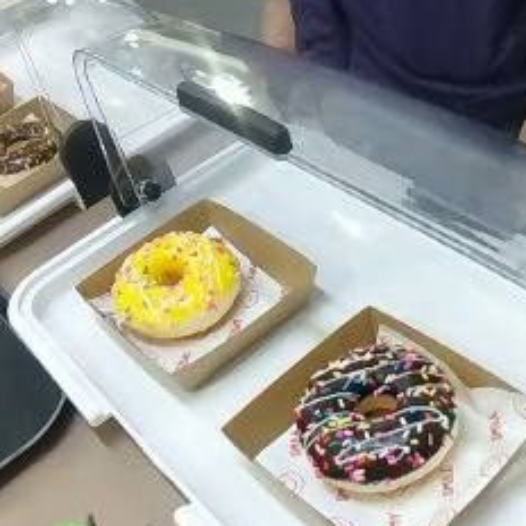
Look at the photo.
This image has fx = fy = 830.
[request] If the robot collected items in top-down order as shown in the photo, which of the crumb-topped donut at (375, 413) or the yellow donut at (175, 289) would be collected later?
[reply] The crumb-topped donut
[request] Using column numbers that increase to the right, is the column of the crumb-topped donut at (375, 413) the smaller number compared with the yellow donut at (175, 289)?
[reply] No
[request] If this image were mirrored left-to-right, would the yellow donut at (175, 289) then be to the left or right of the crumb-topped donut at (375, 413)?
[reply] Right
